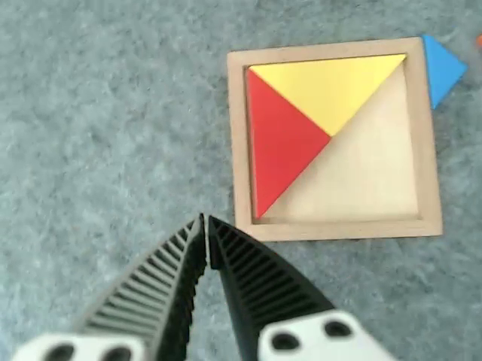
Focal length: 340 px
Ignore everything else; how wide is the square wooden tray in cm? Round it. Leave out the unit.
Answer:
12
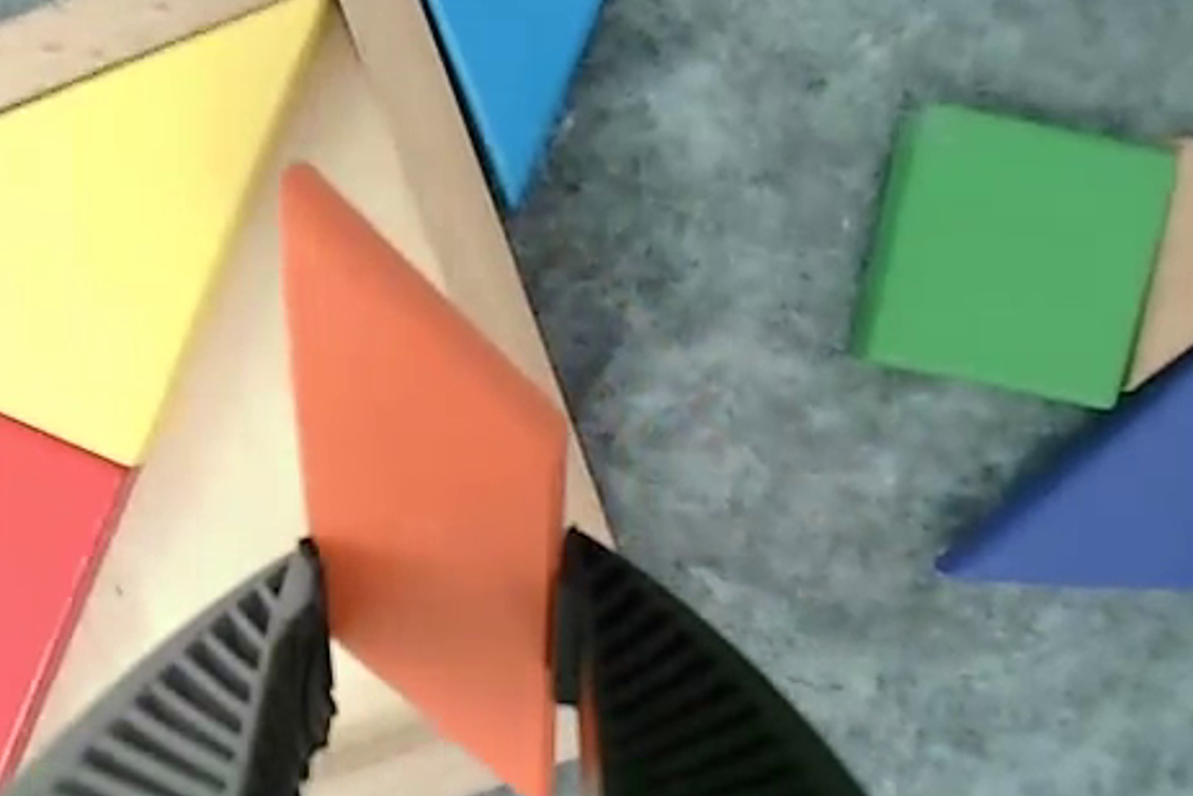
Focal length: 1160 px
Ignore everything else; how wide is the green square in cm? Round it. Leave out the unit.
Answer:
3
